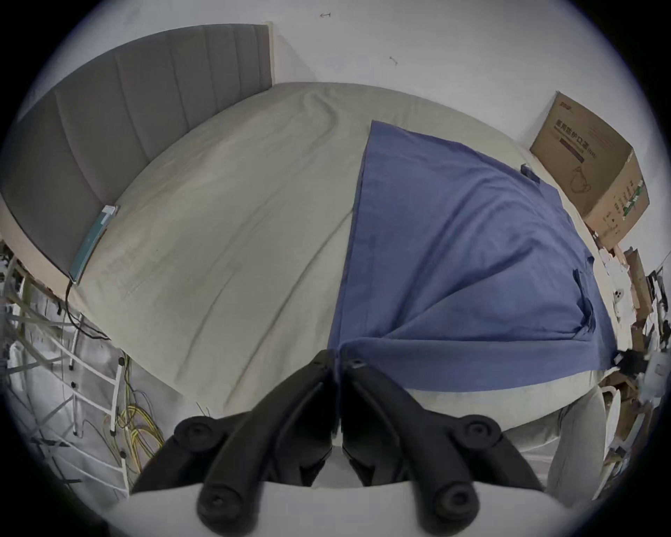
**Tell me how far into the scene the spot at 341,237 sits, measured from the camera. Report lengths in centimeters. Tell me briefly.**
That's 19.0 cm.

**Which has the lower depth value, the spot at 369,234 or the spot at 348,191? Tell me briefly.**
That's the spot at 369,234.

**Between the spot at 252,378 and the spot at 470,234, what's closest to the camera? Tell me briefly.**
The spot at 252,378 is the nearer one.

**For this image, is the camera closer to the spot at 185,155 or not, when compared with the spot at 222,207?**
No

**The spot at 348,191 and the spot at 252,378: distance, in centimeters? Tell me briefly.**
Roughly 21.4 cm.

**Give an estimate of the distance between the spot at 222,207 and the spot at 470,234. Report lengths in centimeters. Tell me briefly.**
Straight line: 30.1 cm.

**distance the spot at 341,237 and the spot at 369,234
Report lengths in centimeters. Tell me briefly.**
About 2.9 cm, straight-line.

